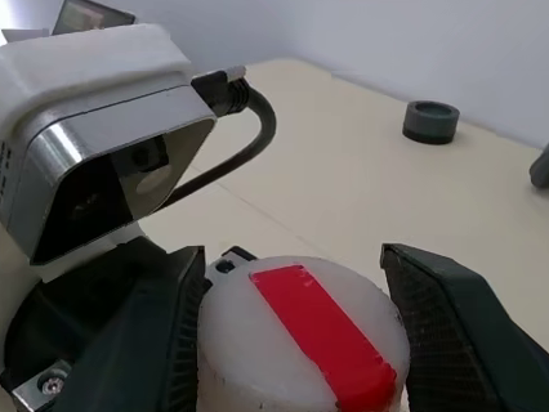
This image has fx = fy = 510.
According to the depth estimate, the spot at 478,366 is six centimetres from the camera.
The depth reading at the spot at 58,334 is twelve centimetres.
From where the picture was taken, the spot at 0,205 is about ten centimetres away.
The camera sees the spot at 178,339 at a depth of seven centimetres.
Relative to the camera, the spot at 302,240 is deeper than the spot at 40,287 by twenty-nine centimetres.
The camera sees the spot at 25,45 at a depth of nine centimetres.
